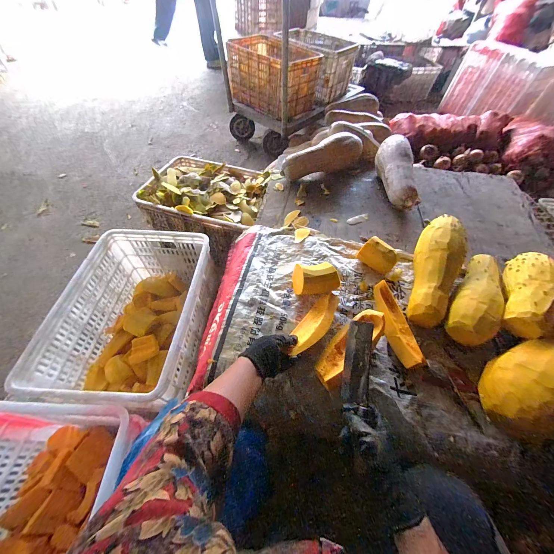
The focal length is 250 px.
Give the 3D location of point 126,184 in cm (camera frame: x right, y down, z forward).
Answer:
(-85.1, -52.2, 140.6)

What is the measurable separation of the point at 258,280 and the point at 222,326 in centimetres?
15.3

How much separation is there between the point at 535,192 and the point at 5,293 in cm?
311.5

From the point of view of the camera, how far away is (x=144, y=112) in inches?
78.14

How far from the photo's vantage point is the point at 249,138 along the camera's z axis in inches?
69.35

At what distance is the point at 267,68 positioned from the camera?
4.666ft

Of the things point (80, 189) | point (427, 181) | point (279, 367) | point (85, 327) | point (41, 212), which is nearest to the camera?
point (279, 367)

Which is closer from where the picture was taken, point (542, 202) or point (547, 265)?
point (547, 265)

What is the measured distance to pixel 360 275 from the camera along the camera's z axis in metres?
0.692

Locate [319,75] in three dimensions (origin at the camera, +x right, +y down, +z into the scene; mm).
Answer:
(269, -1281, 1579)

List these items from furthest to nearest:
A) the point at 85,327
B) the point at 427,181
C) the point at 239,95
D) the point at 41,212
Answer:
the point at 239,95 → the point at 41,212 → the point at 427,181 → the point at 85,327

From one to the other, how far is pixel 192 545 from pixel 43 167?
6.611 feet

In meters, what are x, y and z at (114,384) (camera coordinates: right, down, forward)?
(-0.476, 0.315, 0.731)

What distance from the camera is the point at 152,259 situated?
36.00 inches

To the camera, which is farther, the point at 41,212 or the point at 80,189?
the point at 80,189

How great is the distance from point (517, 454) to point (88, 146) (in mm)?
2391

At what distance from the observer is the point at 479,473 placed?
1.519 ft

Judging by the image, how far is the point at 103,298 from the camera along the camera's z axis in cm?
80.4

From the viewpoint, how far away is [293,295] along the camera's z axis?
652 mm

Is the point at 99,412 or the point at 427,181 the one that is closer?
the point at 99,412

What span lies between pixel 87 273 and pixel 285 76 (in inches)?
53.12

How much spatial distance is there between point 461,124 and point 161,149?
6.725ft

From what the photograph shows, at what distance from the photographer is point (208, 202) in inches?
36.93
